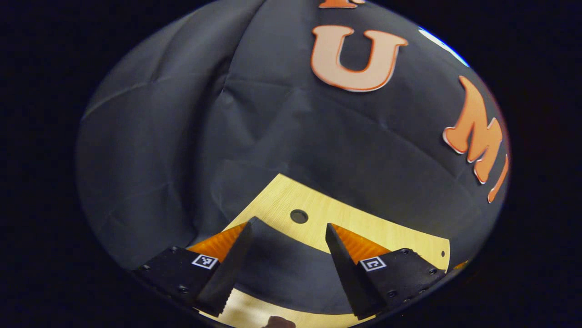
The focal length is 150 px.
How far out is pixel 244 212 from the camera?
1.251 feet

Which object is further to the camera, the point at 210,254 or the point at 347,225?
the point at 347,225

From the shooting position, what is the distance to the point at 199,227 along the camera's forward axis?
76.2 cm

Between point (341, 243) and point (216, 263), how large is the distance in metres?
0.098

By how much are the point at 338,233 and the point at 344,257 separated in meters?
0.037

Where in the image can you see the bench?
(391, 232)

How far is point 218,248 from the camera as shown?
0.091m

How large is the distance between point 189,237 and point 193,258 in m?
1.034

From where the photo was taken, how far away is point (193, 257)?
64 mm

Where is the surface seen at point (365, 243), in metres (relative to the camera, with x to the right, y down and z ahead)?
(0.065, 0.074, 0.097)

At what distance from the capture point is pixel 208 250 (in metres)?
0.084

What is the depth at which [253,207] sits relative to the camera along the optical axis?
406 mm

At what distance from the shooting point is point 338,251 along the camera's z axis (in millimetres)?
100

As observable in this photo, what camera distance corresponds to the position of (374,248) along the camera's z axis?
86 millimetres

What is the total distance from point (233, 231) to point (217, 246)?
3.2 cm

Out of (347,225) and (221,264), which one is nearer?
(221,264)

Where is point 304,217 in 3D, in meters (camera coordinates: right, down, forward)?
(0.044, 0.177, 0.419)
